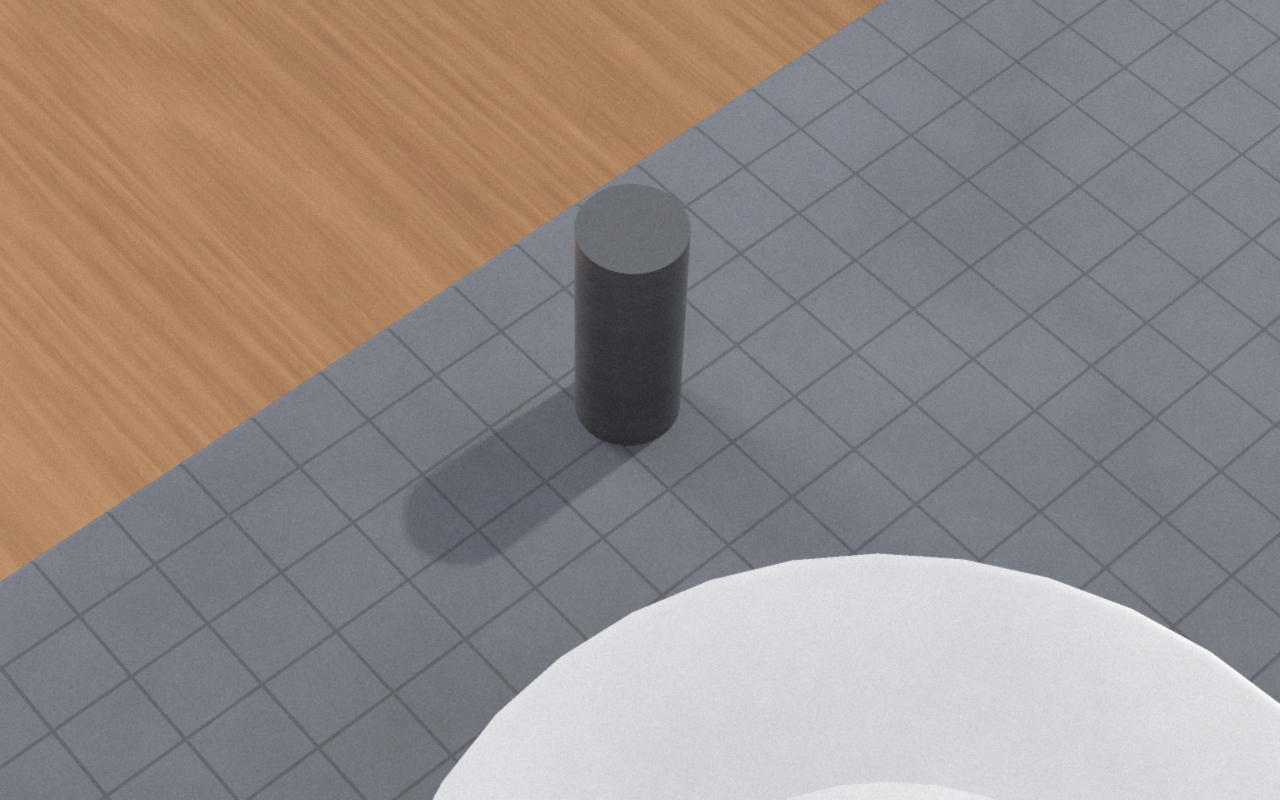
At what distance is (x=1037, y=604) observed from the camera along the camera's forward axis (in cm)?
48.4

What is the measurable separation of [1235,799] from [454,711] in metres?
0.161

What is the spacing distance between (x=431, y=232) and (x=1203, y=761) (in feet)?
3.074

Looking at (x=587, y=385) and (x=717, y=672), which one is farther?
(x=587, y=385)

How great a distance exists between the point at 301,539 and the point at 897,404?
0.140 meters

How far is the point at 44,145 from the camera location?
139.3 centimetres

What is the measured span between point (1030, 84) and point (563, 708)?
225 millimetres

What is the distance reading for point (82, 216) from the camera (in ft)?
4.466

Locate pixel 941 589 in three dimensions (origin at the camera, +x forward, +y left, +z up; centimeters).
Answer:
(48.6, -6.3, -4.0)

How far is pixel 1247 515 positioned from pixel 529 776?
0.578 ft

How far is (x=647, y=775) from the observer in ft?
1.540

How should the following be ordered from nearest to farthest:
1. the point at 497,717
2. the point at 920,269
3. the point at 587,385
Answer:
the point at 497,717 < the point at 587,385 < the point at 920,269

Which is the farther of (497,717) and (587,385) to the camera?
(587,385)

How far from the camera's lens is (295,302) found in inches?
52.27

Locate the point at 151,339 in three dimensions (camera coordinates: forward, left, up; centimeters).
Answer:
(131.0, 27.5, 3.4)

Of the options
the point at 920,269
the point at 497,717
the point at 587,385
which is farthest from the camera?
the point at 920,269

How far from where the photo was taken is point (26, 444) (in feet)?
4.156

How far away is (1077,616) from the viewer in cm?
48.3

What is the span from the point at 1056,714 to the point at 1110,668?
0.015 metres

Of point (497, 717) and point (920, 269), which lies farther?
point (920, 269)

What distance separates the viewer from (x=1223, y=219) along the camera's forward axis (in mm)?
572

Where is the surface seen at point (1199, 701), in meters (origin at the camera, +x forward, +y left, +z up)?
(0.473, -0.114, -0.061)

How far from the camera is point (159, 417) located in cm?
127.9
